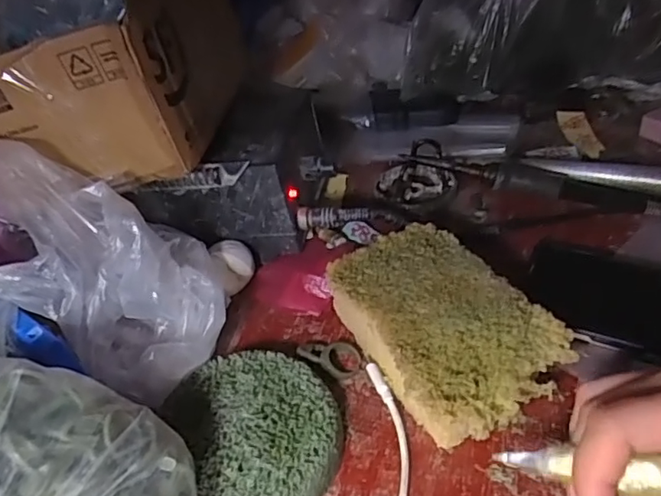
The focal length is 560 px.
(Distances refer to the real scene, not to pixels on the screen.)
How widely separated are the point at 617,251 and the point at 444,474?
221 millimetres

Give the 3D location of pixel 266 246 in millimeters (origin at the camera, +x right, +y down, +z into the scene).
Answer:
(-49, -1, 426)

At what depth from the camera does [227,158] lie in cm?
39.9

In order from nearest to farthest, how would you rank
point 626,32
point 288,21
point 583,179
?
point 583,179 → point 626,32 → point 288,21

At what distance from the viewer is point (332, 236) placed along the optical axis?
0.448m

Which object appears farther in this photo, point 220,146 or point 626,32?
point 626,32

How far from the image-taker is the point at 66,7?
411 mm

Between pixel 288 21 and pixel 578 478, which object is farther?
pixel 288 21

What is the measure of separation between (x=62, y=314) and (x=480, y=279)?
0.801 ft

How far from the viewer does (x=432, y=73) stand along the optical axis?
1.773ft

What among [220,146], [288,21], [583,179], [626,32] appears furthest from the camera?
[288,21]

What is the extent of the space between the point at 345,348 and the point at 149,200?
18.6 centimetres

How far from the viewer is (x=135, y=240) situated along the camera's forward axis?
310 millimetres

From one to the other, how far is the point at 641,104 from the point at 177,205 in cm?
48.0

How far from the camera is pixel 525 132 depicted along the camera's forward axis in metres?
0.557

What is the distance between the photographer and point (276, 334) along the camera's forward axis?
383 mm

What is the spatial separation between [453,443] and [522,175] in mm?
233

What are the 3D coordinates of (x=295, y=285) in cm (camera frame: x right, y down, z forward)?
(-2.5, 2.7, 40.6)

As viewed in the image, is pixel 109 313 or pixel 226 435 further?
pixel 109 313

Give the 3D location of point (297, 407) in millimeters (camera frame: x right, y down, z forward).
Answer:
(-18, 88, 309)

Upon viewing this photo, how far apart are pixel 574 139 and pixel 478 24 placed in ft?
0.461

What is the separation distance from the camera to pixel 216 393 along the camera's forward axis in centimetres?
32.0

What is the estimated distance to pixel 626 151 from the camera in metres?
0.509
